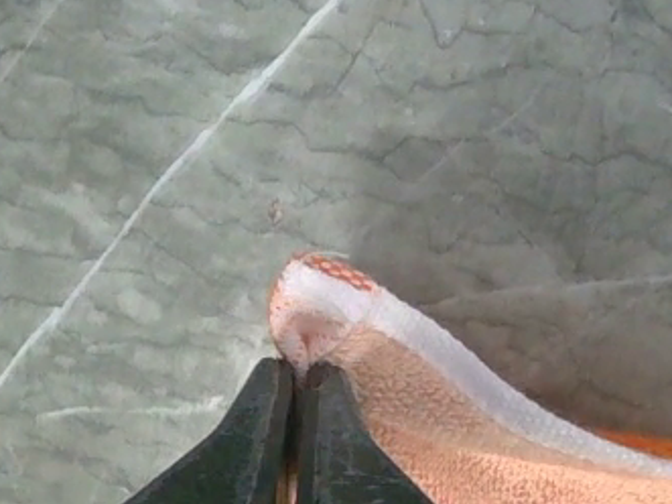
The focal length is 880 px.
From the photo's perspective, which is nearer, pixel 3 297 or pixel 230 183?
pixel 230 183

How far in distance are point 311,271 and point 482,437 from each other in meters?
0.04

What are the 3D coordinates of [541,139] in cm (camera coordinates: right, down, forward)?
(3.7, -2.0, 15.7)

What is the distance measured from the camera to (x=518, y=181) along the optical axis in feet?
0.53

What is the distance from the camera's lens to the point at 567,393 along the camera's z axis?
0.17 meters

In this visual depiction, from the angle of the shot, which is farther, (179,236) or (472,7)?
(179,236)

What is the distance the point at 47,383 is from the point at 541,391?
109 millimetres

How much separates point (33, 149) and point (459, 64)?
0.09 meters

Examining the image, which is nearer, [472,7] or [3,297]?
[472,7]

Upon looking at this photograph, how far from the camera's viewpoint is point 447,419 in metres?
0.16

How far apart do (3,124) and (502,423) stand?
0.390 ft

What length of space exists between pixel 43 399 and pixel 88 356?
17 mm

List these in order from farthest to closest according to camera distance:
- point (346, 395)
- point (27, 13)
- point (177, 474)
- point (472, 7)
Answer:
point (27, 13) > point (472, 7) > point (346, 395) > point (177, 474)

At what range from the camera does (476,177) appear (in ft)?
0.53

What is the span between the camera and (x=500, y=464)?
0.16 meters

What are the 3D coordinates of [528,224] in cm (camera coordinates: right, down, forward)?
(3.6, -0.5, 16.1)

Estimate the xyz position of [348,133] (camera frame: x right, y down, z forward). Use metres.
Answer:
(0.002, -0.022, 0.166)

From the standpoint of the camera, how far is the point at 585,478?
0.531 feet

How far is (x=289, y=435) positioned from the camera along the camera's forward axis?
0.12 meters

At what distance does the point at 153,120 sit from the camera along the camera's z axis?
17.6cm

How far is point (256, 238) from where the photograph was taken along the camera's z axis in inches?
6.94

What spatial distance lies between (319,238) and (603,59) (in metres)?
0.06

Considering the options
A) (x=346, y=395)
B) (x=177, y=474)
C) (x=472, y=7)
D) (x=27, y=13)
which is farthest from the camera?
(x=27, y=13)
